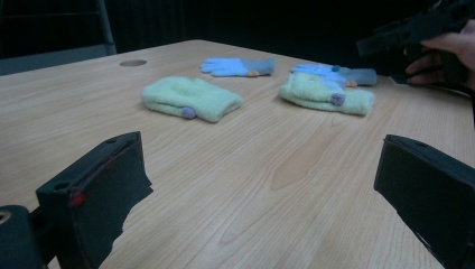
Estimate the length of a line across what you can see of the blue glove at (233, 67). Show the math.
Physical size ≈ 12.8 cm
Edges: (201, 67), (273, 67)
Size in pixels = 273 - 201 = 72 px
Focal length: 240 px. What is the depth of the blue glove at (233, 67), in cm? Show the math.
Distance from the camera = focal length × physical size / size in pixels = 240 × 12.8 / 72 = 42.7 cm
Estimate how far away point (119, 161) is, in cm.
7.5
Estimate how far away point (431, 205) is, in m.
0.069
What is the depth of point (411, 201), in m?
0.076
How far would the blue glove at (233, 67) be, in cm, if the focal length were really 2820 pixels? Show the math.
Distance from the camera = focal length × physical size / size in pixels = 2820 × 12.8 / 72 = 501.3 cm
